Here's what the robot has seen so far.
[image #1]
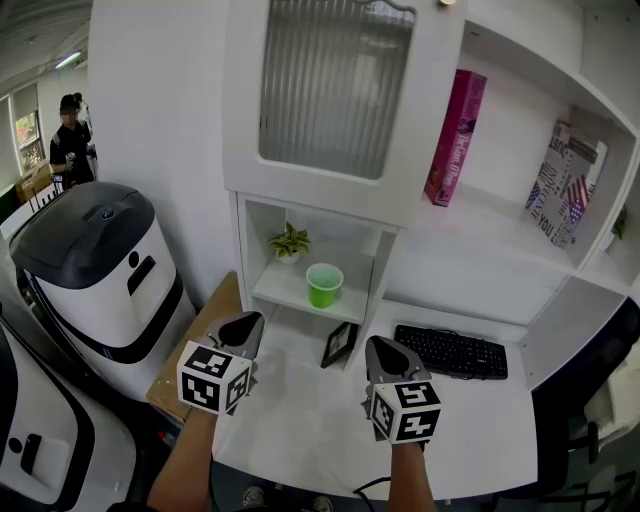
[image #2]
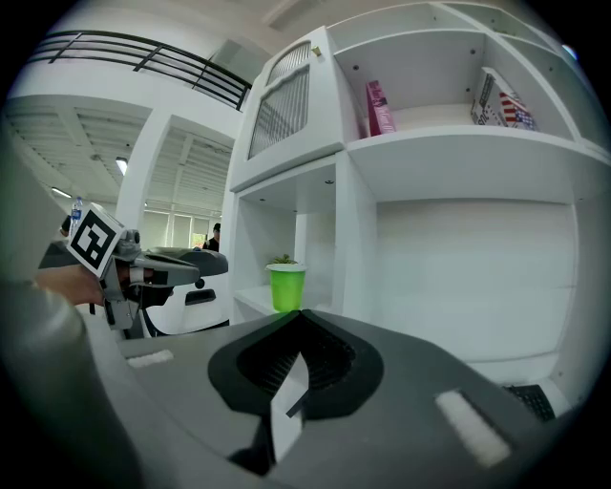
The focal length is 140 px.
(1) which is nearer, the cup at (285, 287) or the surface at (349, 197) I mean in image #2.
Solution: The closer one is the surface at (349, 197).
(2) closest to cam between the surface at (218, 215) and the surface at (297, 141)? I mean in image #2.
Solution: the surface at (297, 141)
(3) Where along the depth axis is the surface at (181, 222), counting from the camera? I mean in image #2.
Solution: Depth: 393.2 centimeters.
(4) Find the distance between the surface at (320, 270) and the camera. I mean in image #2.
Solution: Depth: 51.0 centimeters.
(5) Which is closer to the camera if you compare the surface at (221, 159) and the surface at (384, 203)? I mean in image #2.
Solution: the surface at (384, 203)
